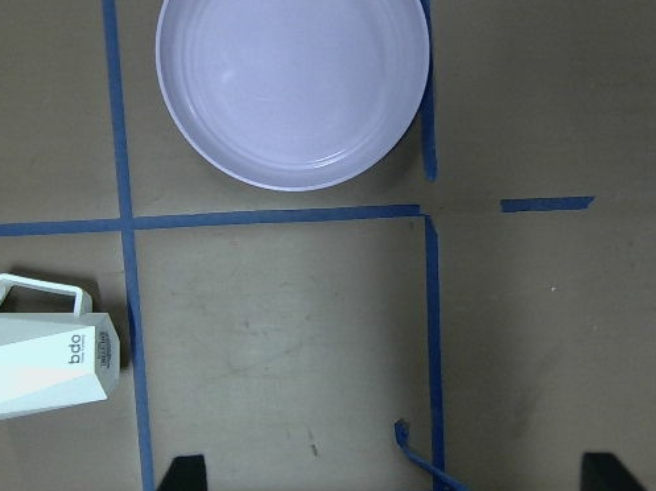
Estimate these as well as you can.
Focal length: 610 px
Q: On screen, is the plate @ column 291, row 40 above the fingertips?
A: yes
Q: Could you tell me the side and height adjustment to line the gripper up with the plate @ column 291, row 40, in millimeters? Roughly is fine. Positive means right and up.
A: (-57, +177)
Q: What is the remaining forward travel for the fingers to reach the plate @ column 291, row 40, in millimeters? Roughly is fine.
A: 323
